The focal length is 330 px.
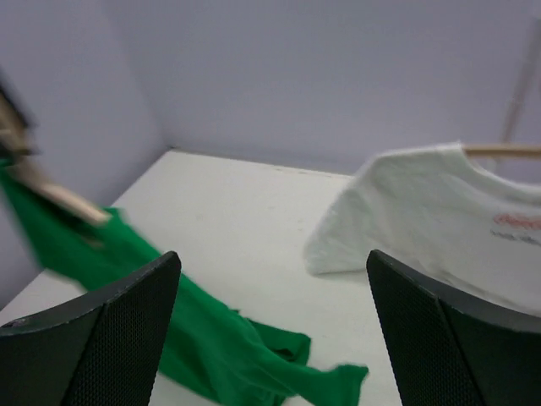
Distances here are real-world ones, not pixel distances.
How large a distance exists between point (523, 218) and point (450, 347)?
1.368 feet

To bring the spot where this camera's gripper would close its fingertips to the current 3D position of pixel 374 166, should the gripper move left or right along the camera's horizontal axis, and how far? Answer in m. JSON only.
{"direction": "right", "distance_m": 0.137}

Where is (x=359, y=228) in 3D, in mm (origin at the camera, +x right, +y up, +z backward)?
(137, -34, -554)

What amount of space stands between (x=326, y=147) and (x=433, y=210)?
45.5 centimetres

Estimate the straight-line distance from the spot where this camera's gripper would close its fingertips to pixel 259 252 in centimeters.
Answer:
58.7

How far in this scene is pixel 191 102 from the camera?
984 millimetres

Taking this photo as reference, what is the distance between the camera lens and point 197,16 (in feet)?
2.56

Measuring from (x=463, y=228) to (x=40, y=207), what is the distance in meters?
0.50

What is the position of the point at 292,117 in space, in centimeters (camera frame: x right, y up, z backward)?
(3.9, 23.6, -86.3)

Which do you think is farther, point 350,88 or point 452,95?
point 350,88

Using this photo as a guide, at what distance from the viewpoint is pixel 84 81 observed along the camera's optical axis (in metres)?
0.86

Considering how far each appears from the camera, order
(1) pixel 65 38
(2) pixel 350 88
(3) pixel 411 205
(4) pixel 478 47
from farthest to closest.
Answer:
(1) pixel 65 38 → (2) pixel 350 88 → (4) pixel 478 47 → (3) pixel 411 205

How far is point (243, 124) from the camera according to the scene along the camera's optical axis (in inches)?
37.61

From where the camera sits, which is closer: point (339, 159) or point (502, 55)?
point (502, 55)

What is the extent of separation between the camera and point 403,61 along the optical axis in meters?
0.65

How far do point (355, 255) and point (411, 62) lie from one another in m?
0.39

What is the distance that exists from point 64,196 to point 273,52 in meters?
0.62

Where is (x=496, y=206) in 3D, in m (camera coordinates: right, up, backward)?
(0.275, 0.002, -0.412)

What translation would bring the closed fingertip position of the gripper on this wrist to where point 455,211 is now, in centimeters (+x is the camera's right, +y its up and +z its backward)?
(24.3, 1.3, -29.9)

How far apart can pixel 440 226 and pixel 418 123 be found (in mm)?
336

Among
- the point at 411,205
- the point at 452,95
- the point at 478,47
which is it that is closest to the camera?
the point at 411,205

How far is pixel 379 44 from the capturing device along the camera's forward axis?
2.132ft

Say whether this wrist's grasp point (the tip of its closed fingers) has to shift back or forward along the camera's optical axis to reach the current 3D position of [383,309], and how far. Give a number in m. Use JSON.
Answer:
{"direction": "back", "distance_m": 0.019}

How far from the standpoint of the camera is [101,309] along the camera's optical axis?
0.08 metres

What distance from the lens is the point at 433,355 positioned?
89mm

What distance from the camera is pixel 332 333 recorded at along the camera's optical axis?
0.57 m

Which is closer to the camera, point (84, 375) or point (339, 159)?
point (84, 375)
